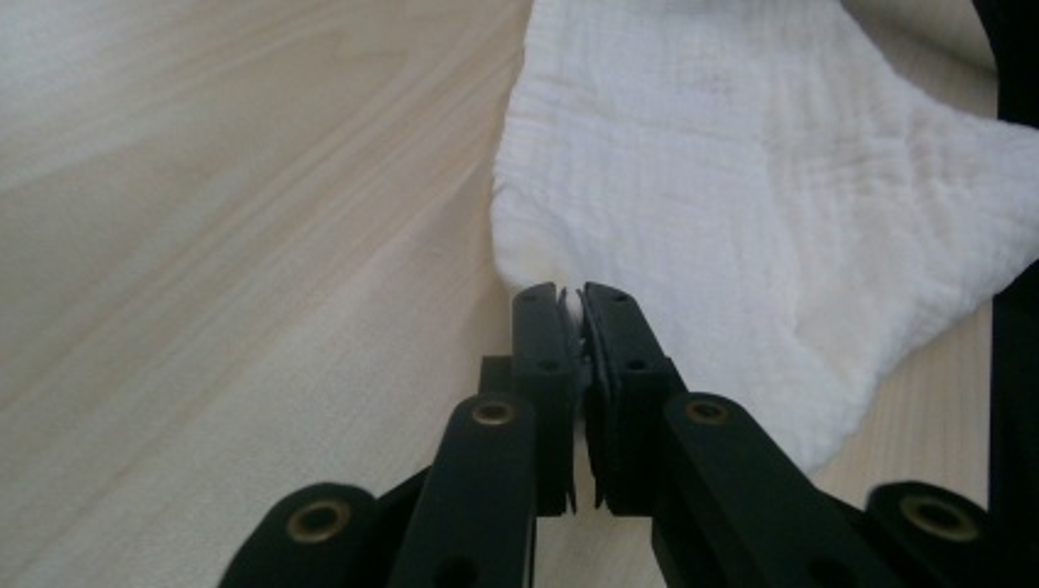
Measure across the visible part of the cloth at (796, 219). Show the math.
True span: about 17.2 cm
Endpoints: (527, 53), (954, 318)
Span in pixels = sqrt((954 - 527)^2 + (318 - 53)^2) = 503 px
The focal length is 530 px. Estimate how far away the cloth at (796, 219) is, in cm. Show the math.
Depth = focal length * true span / span in pixels = 530 * 17.2 / 503 = 18.1 cm
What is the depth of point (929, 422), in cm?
17.1
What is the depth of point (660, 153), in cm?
19.5
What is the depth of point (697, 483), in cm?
6.0
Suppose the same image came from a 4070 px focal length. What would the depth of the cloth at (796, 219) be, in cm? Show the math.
Depth = focal length * true span / span in pixels = 4070 * 17.2 / 503 = 139.2 cm
